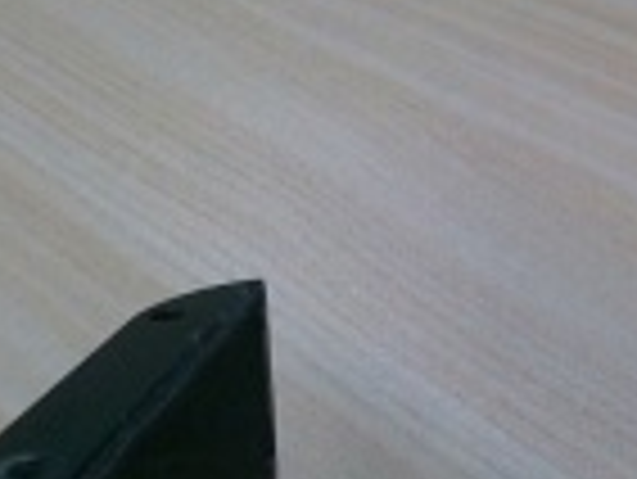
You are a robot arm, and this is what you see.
Query: What's the depth to the point at (x=318, y=223)? (Unit: m) Roughly is fine.
Result: Approx. 0.16 meters.
Query: What's the depth to the point at (x=250, y=201)? (Unit: m) Roughly is fine.
Result: Approx. 0.16 meters.
Query: What's the depth to the point at (x=548, y=155)? (Unit: m) Roughly is fine.
Result: Approx. 0.16 meters.
Query: What's the depth to the point at (x=332, y=38)? (Unit: m) Roughly is fine.
Result: Approx. 0.18 meters.
